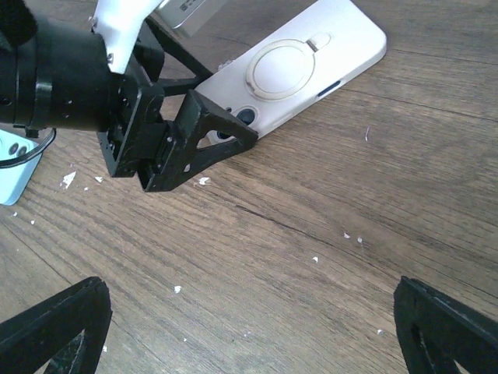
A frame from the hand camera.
Q: What left-right shift would put the TCP in line with the phone @ column 14, row 178 in cm? A rough figure will do. Reply in plain English.
A: Something like 26 cm left.
Q: Would the hand remain short of the phone @ column 14, row 178 following a 10 cm forward move along its axis?
A: Yes
Q: Which horizontal and vertical shift centers the end effector on the white case @ column 331, row 43 in cm? A rough figure will do. Reply in plain English.
A: Move 6 cm right and 7 cm up to align with the white case @ column 331, row 43.
Q: How far ahead of your fingertips is the white case @ column 331, row 43, counting only the way the gripper faces in cm? A rough figure will do. Reply in plain English.
A: Approximately 18 cm.
